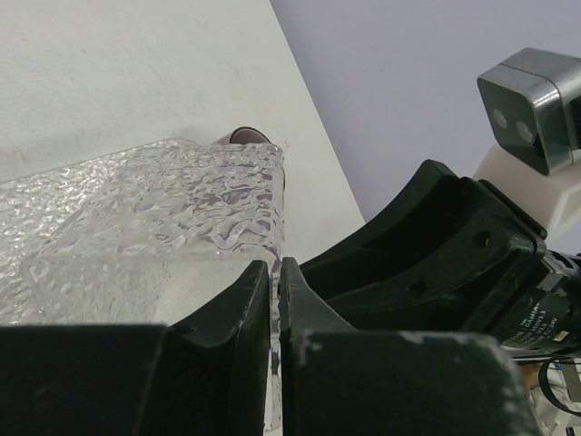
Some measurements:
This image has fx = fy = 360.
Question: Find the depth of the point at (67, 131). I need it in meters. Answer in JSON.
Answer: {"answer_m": 0.315}

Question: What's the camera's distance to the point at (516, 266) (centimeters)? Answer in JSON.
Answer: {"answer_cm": 13.4}

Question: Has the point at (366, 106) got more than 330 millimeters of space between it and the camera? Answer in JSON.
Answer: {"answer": true}

